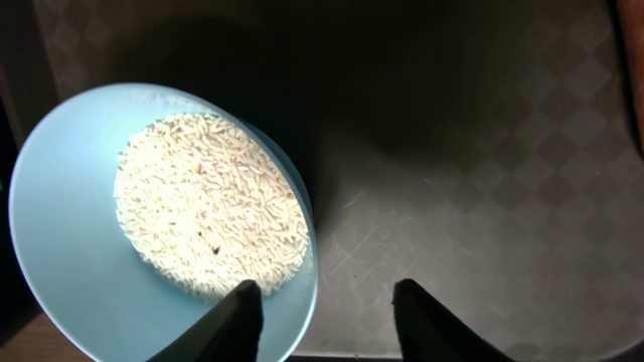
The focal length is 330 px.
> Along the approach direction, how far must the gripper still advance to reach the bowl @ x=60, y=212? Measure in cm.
4.4
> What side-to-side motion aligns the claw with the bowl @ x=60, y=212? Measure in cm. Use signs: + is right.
-10.9
